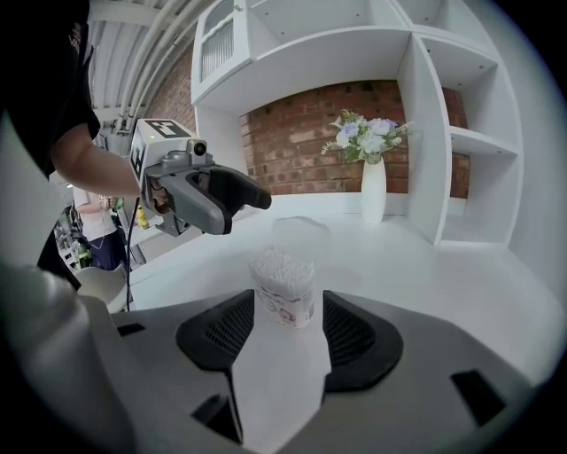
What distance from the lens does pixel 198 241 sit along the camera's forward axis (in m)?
0.431

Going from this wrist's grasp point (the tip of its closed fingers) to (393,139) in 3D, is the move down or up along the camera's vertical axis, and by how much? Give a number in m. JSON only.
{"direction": "up", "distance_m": 0.262}

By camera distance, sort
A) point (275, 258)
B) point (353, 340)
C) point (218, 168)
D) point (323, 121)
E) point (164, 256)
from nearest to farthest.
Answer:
point (353, 340)
point (275, 258)
point (218, 168)
point (164, 256)
point (323, 121)

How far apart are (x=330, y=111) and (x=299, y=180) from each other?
0.340 meters

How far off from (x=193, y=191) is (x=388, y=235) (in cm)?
40.1

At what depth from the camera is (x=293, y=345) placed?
0.115 meters

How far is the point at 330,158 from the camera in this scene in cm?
52.3

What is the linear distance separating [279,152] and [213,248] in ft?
1.731

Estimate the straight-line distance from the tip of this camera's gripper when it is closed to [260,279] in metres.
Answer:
0.024

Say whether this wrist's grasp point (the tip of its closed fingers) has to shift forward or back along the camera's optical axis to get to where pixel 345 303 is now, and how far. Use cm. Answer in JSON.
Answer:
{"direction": "back", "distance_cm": 3.0}

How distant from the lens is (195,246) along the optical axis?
1.287 ft

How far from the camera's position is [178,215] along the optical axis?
0.356 ft

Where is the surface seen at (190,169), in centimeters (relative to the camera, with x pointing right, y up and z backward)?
(-11.7, 7.0, -13.8)

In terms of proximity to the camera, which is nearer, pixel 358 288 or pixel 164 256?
pixel 358 288

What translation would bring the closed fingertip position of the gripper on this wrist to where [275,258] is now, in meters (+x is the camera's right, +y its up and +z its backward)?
(-0.004, 0.018, -0.040)

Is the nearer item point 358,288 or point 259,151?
point 358,288

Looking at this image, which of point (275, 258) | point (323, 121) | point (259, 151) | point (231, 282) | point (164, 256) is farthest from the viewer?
point (259, 151)

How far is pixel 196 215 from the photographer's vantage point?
0.101 metres

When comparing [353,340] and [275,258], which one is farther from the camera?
[275,258]

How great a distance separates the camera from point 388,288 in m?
0.158

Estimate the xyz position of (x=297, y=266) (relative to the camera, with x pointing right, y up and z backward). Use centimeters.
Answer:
(1.2, -3.9, -12.9)

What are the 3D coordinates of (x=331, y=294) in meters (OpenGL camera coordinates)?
(0.036, -0.052, -0.094)

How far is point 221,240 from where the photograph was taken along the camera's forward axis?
412mm

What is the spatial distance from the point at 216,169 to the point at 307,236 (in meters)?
0.270

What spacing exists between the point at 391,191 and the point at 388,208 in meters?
0.107

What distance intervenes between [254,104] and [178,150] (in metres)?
0.549

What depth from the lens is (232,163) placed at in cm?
56.1
